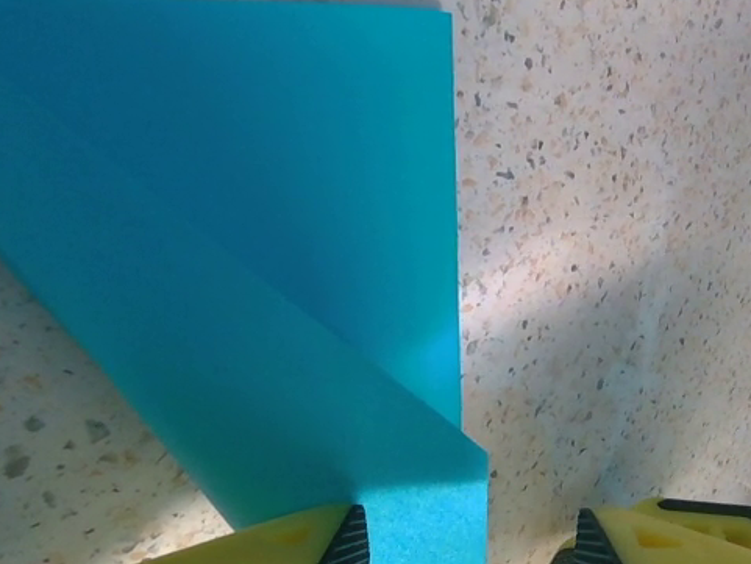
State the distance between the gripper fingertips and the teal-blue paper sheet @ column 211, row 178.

2.6 inches

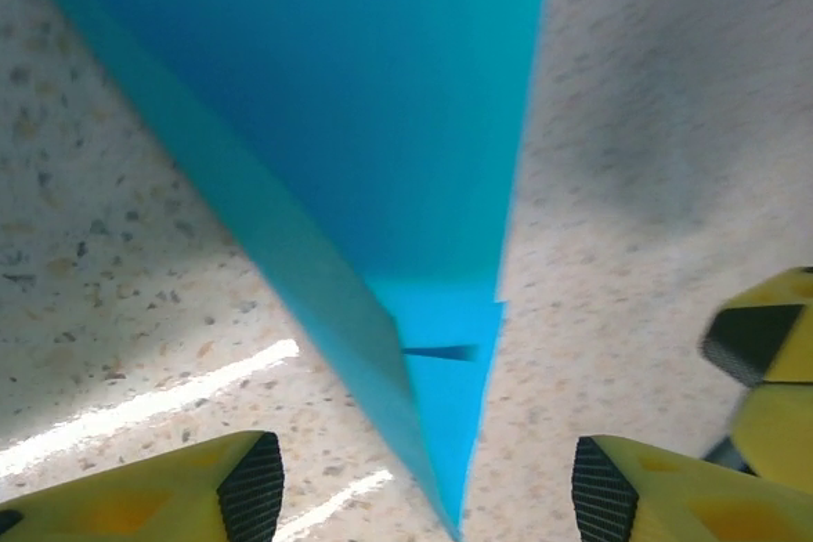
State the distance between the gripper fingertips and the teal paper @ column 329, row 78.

3.3 inches

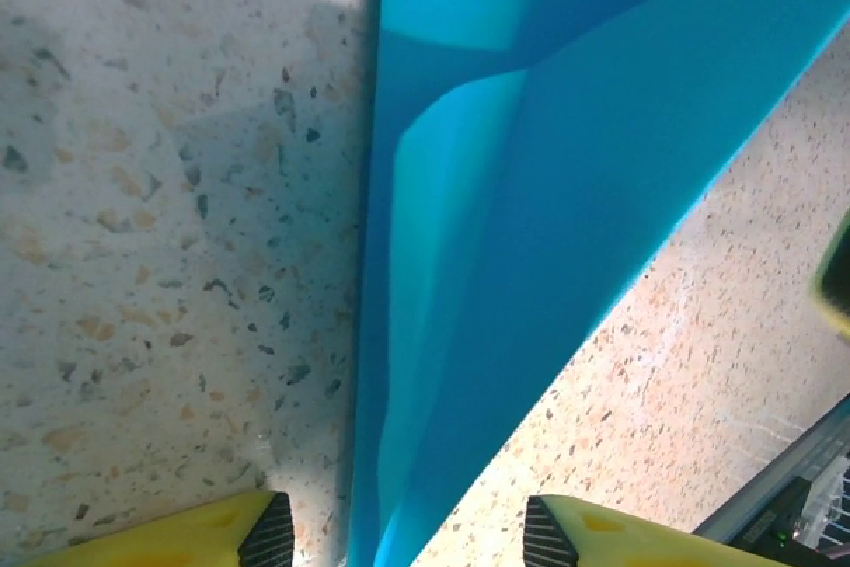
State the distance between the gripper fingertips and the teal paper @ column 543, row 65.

3.3 inches

